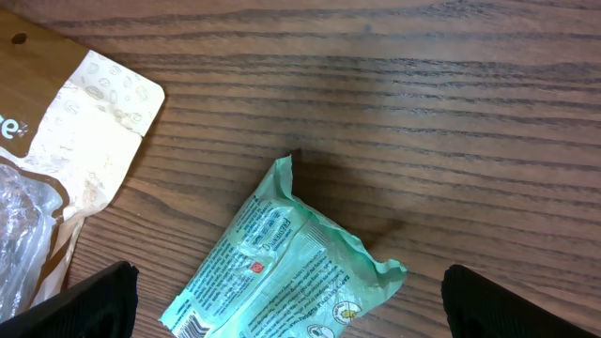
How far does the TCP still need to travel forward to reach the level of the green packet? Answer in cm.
3.0 centimetres
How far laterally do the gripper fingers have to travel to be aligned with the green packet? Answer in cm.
0.4 centimetres to the left
